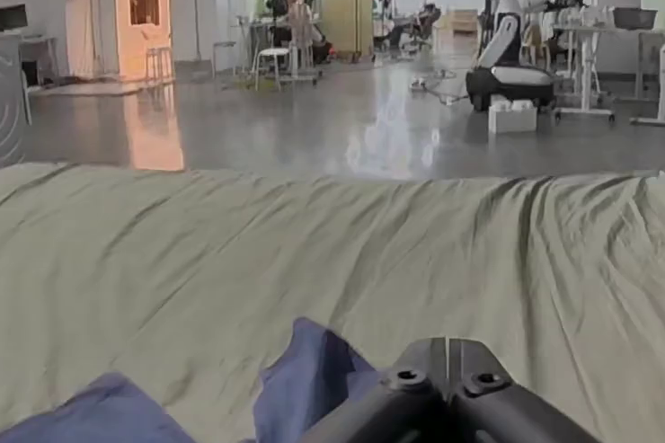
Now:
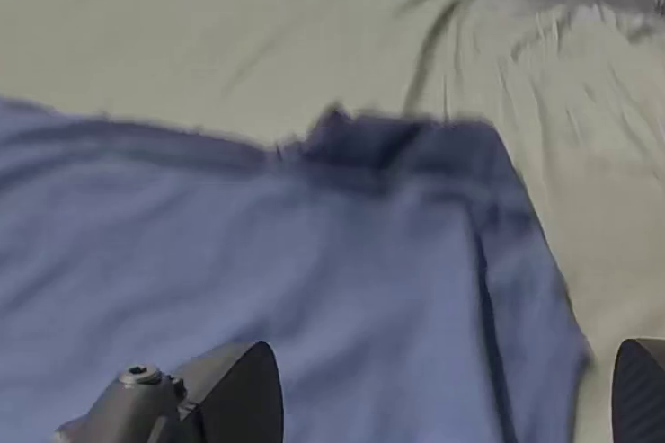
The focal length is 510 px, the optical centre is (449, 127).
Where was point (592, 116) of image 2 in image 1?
out of view
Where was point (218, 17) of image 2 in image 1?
[284, 255]
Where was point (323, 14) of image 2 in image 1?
[397, 240]
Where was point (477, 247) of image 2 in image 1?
out of view
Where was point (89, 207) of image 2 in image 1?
out of view
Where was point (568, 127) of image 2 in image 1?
out of view
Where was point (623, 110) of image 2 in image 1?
out of view
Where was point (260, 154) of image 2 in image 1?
out of view
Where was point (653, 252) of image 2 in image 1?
out of view
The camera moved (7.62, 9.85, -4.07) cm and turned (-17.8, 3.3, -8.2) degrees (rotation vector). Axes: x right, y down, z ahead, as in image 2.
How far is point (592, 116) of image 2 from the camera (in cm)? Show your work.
Match in image 1: out of view, so can't triangulate
Depth ≈ 62.2 cm
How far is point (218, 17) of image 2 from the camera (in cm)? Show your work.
Match in image 1: (284, 255)
Lens distortion: too large to triangulate
Depth ≈ 73.0 cm
